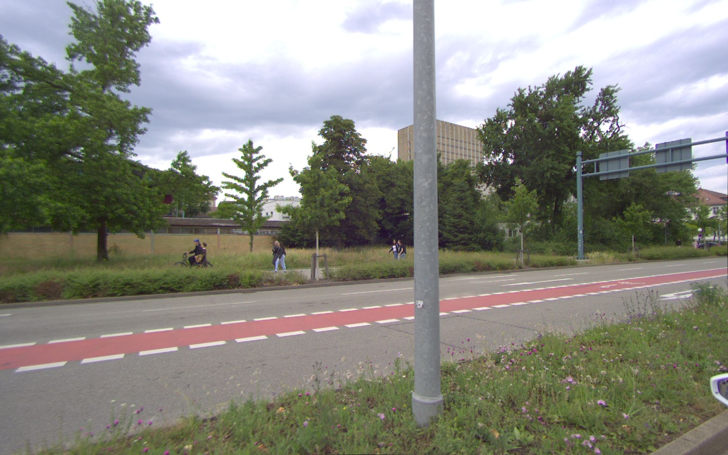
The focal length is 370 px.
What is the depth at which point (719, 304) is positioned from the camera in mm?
7461

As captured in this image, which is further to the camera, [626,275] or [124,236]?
[124,236]

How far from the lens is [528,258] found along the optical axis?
77.7 feet

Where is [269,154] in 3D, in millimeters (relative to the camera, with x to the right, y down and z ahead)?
(-6426, -4765, 24536)

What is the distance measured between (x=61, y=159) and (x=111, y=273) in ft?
52.7

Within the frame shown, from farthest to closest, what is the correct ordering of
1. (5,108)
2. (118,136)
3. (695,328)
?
1. (118,136)
2. (5,108)
3. (695,328)

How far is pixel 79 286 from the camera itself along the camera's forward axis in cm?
1204

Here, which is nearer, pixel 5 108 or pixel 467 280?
pixel 467 280

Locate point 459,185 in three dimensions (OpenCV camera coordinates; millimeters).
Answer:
(8986, -4140, 36294)

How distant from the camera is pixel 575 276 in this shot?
16.2m

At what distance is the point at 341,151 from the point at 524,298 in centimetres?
2390

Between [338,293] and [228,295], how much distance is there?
3.55 m

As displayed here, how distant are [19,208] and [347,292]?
14.4m

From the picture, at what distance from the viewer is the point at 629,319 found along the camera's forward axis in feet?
20.2

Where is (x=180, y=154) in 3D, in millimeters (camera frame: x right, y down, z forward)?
(-11058, -4284, 22117)

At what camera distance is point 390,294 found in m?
11.7

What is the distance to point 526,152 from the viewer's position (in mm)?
40048

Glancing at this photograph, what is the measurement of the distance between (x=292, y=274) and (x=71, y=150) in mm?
14012

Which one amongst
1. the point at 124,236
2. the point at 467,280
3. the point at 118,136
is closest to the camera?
the point at 467,280

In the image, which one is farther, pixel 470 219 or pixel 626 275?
pixel 470 219

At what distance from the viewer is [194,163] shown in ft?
73.2

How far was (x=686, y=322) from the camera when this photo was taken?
5770 mm

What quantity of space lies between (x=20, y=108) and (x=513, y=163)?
38.9 m
